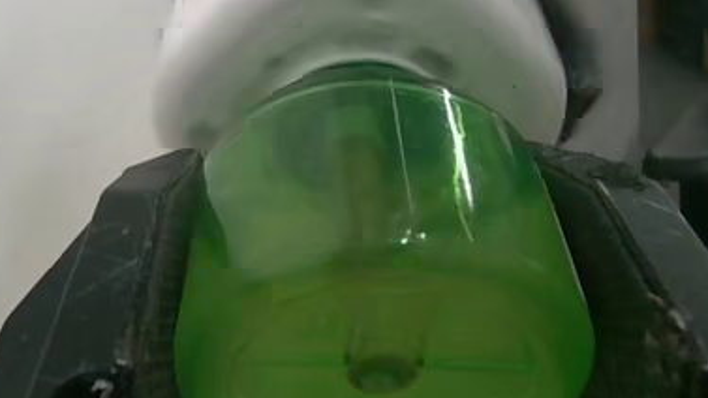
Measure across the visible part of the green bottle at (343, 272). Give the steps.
Physical size ≈ 3.9 cm
Endpoints: (188, 272), (573, 272)
Size in pixels = 573 - 188 = 385 px
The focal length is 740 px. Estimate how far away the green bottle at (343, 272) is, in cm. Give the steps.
Depth = focal length * physical size / size in pixels = 740 * 3.9 / 385 = 7.5 cm
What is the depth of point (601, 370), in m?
0.075
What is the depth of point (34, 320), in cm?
6.6
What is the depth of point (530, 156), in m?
0.087
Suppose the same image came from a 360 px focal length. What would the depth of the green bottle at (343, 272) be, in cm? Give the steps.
Depth = focal length * physical size / size in pixels = 360 * 3.9 / 385 = 3.6 cm
